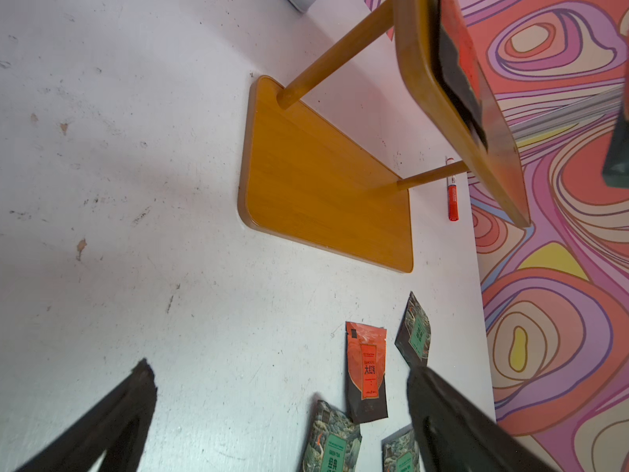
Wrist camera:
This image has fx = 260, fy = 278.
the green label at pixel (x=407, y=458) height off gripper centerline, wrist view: 268 mm down
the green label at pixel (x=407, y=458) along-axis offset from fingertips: 99 mm
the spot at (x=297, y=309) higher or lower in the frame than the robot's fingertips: Higher
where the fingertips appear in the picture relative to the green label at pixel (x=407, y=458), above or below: Above
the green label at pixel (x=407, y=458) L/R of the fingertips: Right
